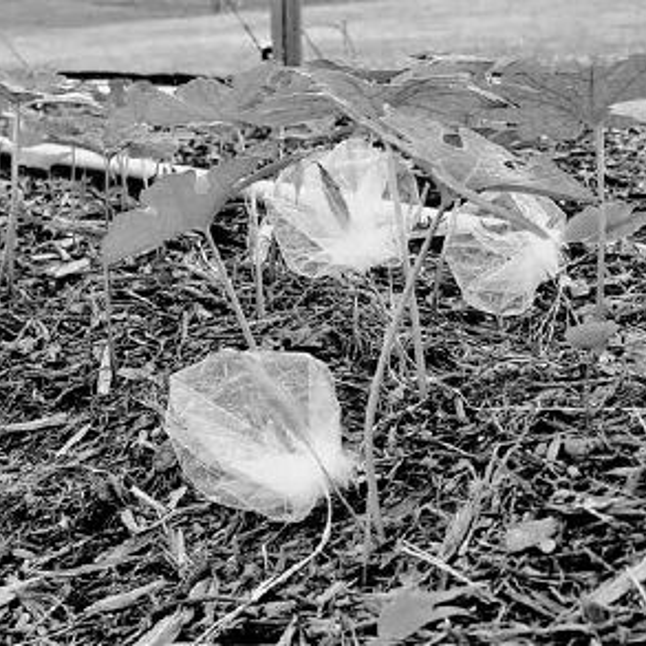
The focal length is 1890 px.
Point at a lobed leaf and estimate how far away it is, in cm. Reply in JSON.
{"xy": [585, 91], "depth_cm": 143.0}
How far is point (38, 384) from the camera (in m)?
1.83
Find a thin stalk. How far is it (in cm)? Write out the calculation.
Position in the image: (380, 384)
Edges: (367, 556), (442, 208)
Size in pixels = sqrt((442 - 367)^2 + (556 - 208)^2) = 356 px
Actual size: about 26.3 cm
Depth = focal length * actual size / size in pixels = 1890 * 26.3 / 356 = 139.6 cm
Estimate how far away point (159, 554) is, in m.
1.49
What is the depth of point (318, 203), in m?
1.74
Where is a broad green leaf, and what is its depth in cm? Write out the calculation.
Position in the image: (228, 102)
Edges: (115, 109), (323, 98)
Size in pixels = sqrt((323 - 115)^2 + (109 - 98)^2) = 208 px
Actual size: about 17.3 cm
Depth = focal length * actual size / size in pixels = 1890 * 17.3 / 208 = 157.2 cm
